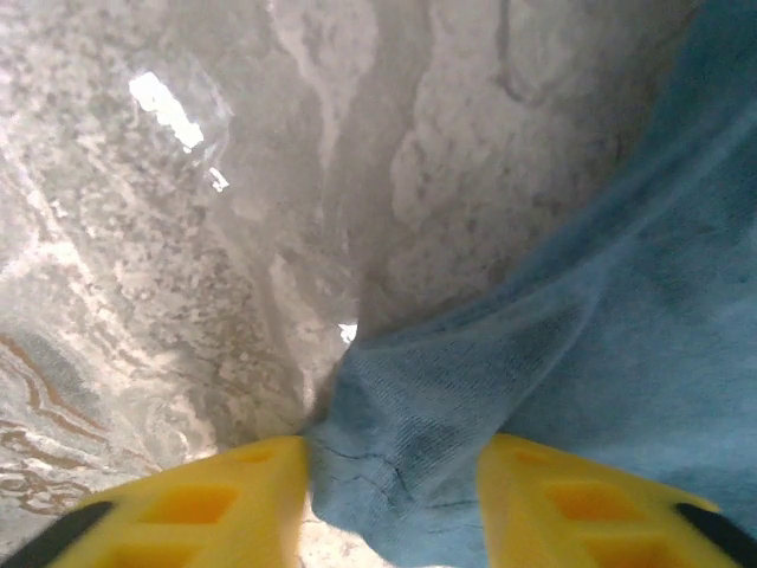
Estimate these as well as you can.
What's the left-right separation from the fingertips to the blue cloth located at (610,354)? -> Right 0.036 m.
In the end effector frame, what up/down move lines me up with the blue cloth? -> Up 0.029 m.
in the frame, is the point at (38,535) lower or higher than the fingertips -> Lower.
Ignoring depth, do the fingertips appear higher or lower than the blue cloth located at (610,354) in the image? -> Lower.
